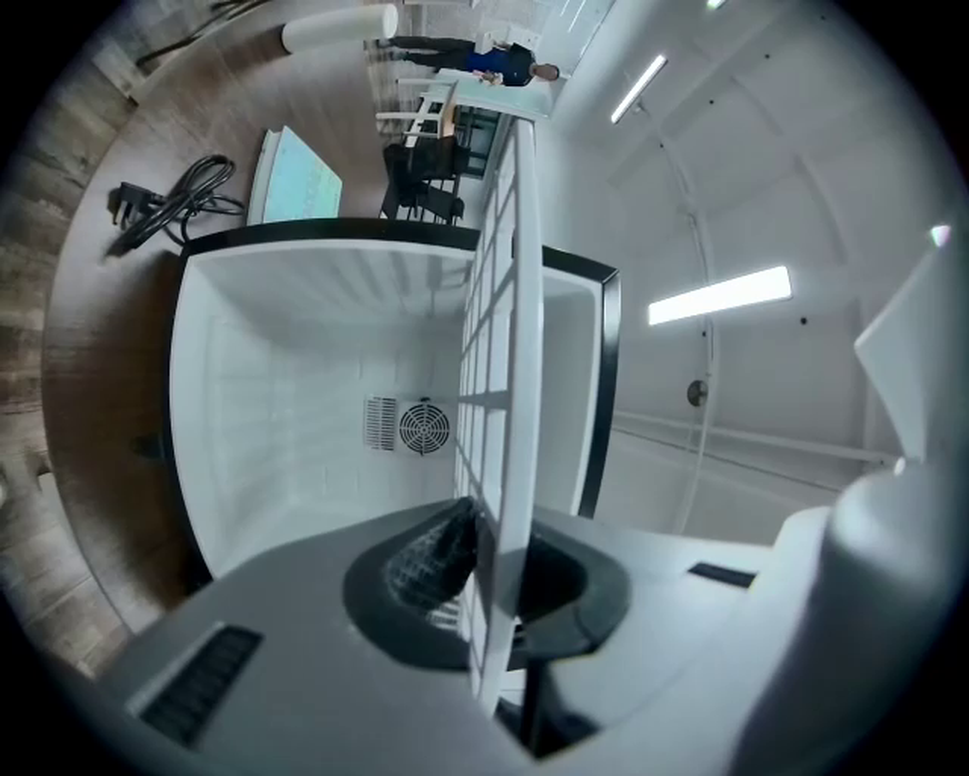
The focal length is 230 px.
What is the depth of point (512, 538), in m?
0.07
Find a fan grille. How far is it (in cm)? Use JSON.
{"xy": [406, 426], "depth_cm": 35.1}
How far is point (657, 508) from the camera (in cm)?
198.9
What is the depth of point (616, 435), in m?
2.74
